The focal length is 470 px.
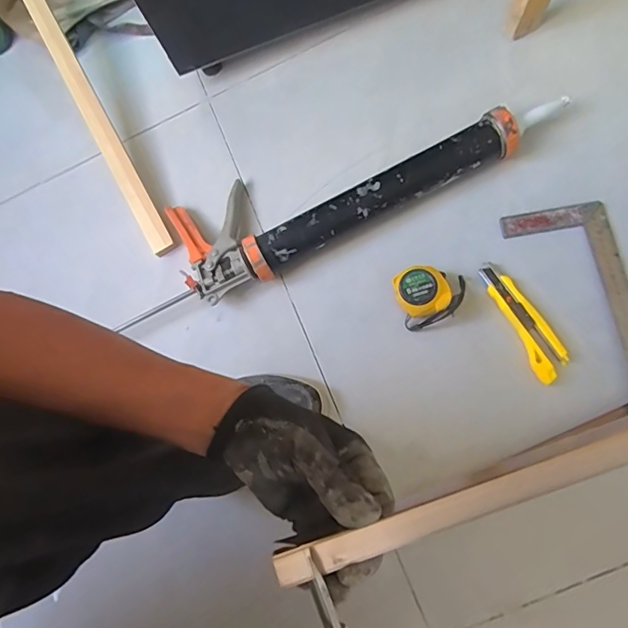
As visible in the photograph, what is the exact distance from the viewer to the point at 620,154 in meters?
0.62

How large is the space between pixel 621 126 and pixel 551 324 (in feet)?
1.01

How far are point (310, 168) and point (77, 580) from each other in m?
0.61

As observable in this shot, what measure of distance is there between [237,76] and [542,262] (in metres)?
0.55

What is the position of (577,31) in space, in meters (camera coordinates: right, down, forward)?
(0.377, -0.405, 0.678)

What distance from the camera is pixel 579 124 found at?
648 millimetres

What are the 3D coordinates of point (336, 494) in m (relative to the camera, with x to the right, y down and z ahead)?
(0.014, 0.107, 0.280)

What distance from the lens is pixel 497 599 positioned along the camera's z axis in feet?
1.65

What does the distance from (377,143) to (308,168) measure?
10.5 cm

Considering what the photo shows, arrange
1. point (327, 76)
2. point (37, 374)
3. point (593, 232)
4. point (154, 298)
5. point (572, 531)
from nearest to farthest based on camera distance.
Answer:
point (37, 374), point (572, 531), point (593, 232), point (154, 298), point (327, 76)

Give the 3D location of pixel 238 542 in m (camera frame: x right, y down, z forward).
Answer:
(-0.094, 0.284, 0.590)

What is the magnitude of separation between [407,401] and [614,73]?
0.53 m

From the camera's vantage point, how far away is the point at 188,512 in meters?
0.61

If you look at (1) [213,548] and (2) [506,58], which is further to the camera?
(2) [506,58]

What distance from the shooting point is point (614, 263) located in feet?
1.86

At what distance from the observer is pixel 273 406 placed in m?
0.34

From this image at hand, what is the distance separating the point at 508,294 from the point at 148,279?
0.49 metres

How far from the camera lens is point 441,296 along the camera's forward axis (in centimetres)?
56.1

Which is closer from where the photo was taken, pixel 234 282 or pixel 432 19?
pixel 234 282

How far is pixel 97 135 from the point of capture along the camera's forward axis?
75.4cm

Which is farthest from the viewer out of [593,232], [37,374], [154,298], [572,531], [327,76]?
[327,76]

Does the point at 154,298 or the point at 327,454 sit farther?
the point at 154,298

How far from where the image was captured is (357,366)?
1.995ft
